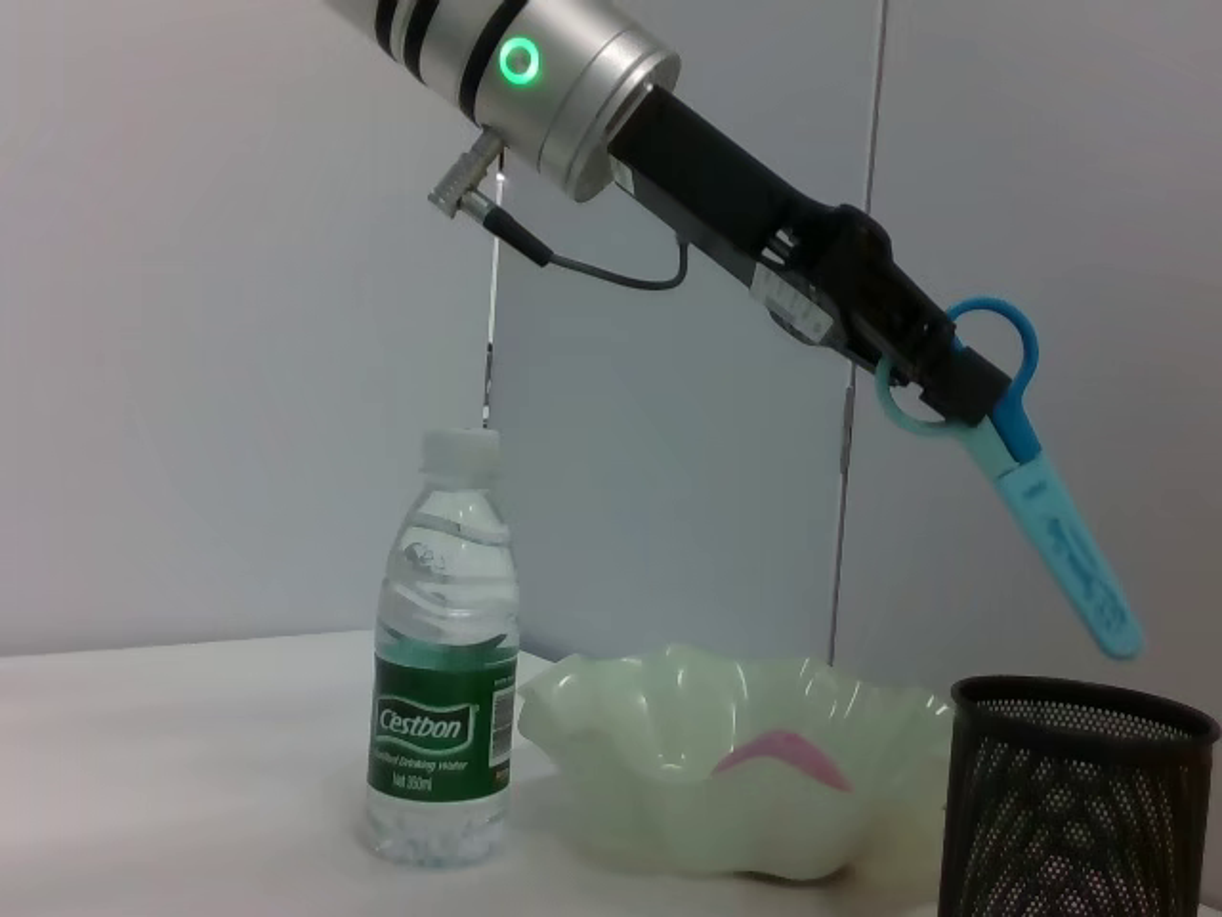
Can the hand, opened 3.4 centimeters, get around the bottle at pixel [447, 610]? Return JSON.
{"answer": false}
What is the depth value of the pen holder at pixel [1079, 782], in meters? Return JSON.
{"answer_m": 0.350}
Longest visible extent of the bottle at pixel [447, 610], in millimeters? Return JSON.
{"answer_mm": 177}
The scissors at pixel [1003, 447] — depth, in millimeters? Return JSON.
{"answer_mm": 398}
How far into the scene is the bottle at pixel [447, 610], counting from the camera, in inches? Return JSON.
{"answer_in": 18.3}
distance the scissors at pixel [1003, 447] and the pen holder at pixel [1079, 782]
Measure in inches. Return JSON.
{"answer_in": 4.4}
